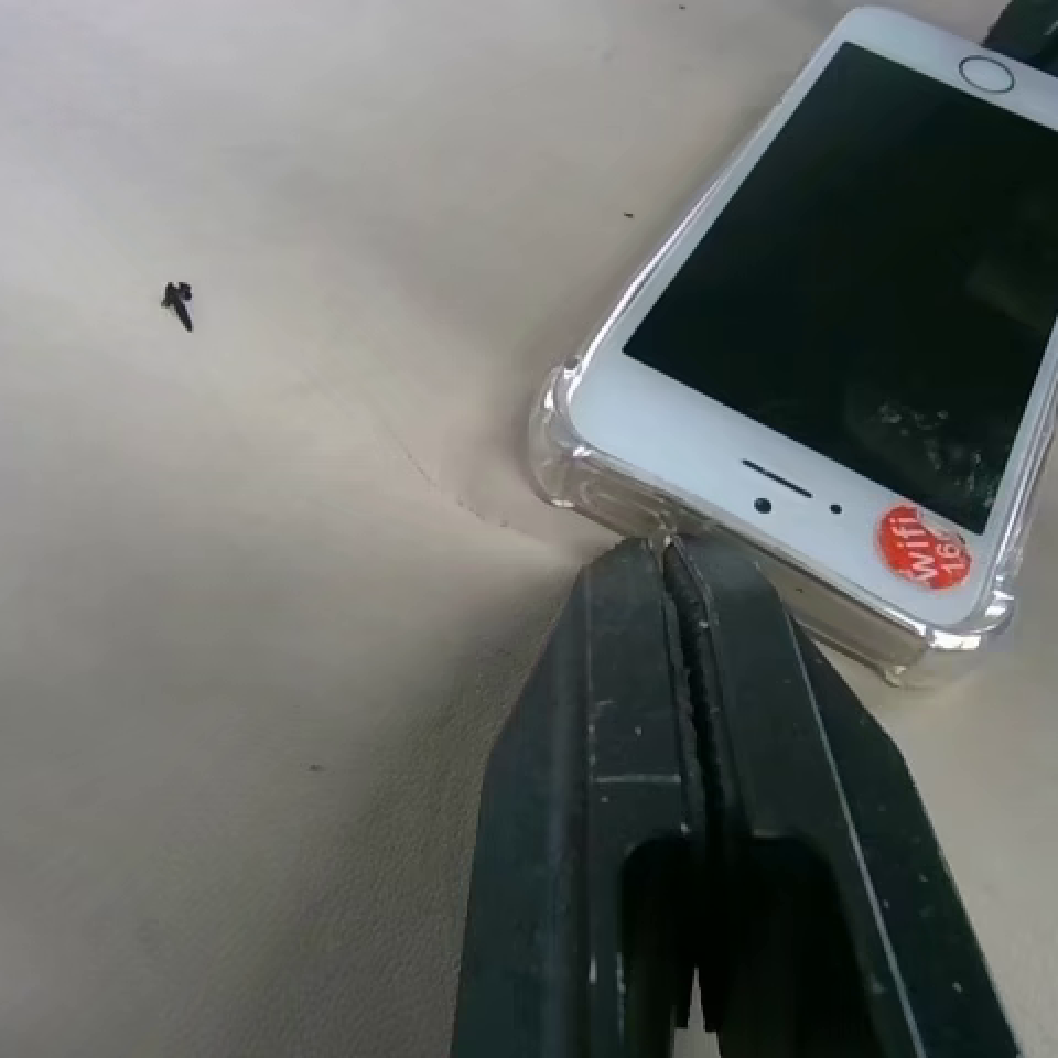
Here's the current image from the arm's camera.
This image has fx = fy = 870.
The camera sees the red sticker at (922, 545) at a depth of 0.103 meters.
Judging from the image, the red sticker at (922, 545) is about 0.012 meters long.
